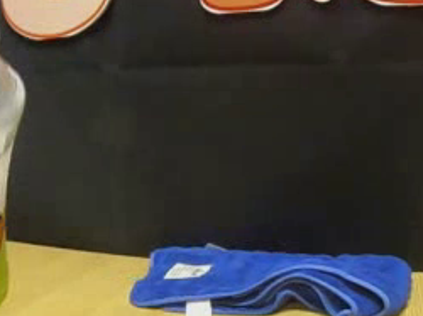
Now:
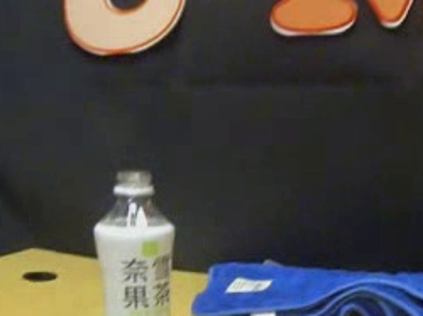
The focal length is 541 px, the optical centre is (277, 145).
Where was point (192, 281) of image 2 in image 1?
[131, 267]
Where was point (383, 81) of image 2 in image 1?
[316, 59]
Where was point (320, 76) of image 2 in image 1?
[252, 56]
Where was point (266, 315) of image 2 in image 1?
[202, 302]
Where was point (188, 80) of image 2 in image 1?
[121, 62]
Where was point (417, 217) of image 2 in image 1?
[354, 198]
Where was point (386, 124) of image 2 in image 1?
[319, 103]
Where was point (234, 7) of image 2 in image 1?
out of view
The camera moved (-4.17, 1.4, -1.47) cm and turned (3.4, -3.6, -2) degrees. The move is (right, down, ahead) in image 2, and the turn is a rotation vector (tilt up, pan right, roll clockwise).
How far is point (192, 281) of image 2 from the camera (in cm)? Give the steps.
In image 1: (131, 267)
Lens distortion: too large to triangulate
Depth ≈ 71.8 cm
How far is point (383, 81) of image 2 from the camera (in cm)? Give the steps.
In image 1: (316, 59)
Lens distortion: too large to triangulate
Depth ≈ 64.4 cm
